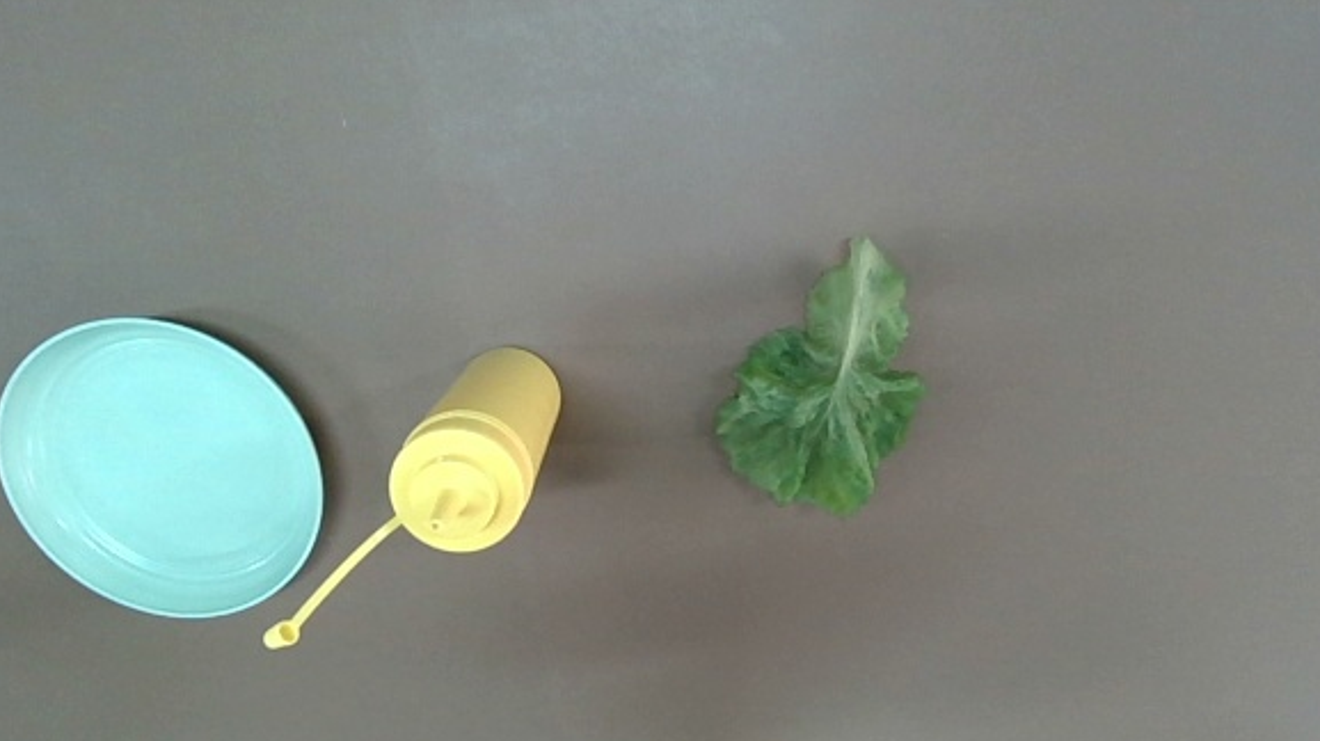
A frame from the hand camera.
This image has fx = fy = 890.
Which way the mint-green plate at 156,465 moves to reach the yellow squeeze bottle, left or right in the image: right.
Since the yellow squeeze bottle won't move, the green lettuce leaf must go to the left in the image to meet it.
